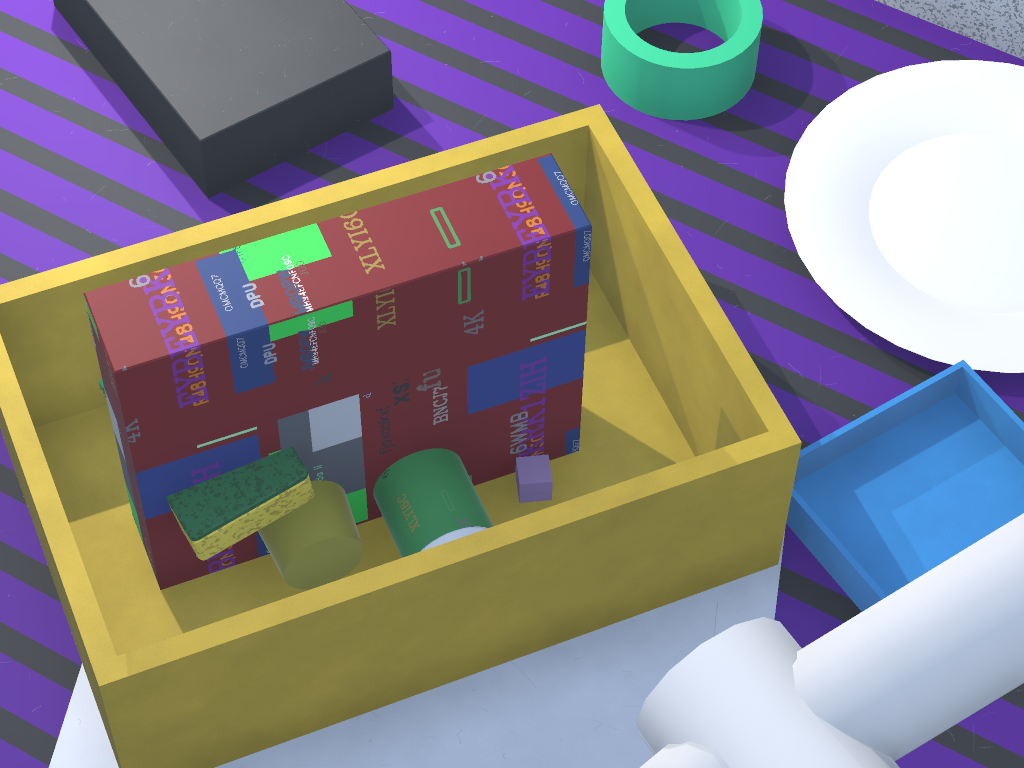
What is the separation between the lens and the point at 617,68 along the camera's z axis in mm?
1501

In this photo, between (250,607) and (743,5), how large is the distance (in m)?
0.52

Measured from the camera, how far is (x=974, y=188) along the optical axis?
1.47 meters

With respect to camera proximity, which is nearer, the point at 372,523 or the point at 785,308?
the point at 372,523

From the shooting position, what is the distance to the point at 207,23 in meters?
1.48

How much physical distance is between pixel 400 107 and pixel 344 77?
0.06 meters

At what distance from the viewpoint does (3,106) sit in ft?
4.95

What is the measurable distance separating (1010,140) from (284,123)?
1.530ft

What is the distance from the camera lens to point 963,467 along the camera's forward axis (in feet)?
4.41

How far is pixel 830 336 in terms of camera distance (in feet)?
4.61

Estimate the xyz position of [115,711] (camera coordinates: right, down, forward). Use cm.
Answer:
(-19.6, 16.2, 114.3)

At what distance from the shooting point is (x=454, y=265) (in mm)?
1166

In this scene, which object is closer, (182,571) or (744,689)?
(744,689)

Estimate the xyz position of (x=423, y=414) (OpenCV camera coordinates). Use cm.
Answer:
(-4.8, 1.7, 125.5)

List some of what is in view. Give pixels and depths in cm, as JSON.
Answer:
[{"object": "tray", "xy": [909, 484], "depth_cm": 133.7}]

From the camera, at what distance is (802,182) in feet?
4.78

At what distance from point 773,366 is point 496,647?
26.6cm

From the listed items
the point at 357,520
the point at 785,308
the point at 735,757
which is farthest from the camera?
the point at 785,308
